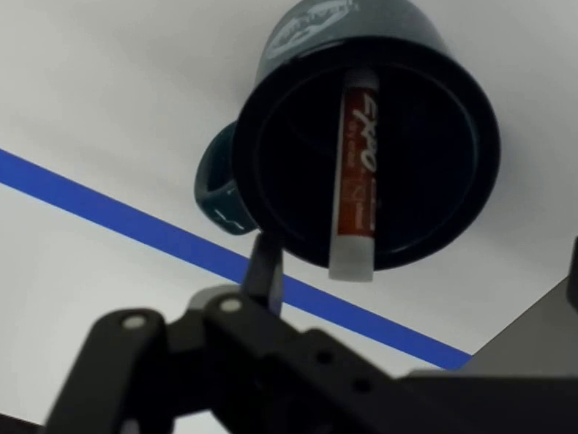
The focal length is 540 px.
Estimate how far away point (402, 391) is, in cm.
8.2
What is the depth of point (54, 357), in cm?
40.9
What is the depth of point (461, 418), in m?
0.075
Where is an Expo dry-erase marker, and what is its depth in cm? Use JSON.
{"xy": [354, 169], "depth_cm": 21.8}
